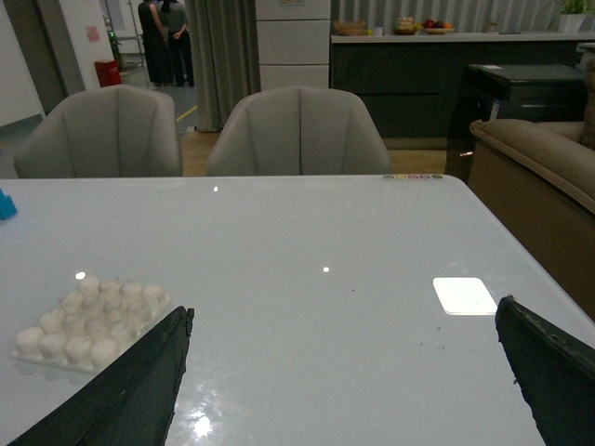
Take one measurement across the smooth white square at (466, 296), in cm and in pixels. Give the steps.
Real span ≈ 7.2 cm
Opposite edges: (438, 296), (490, 296)
Span in pixels = 490 − 438 = 52 px
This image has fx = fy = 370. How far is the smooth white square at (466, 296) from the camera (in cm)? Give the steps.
Depth = focal length × real span / span in pixels = 370 × 7.2 / 52 = 51.2 cm
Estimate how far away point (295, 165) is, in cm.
101.9
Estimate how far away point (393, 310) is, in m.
0.485
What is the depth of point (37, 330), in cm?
41.9
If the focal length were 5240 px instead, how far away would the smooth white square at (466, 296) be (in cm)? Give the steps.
Depth = focal length × real span / span in pixels = 5240 × 7.2 / 52 = 725.5 cm
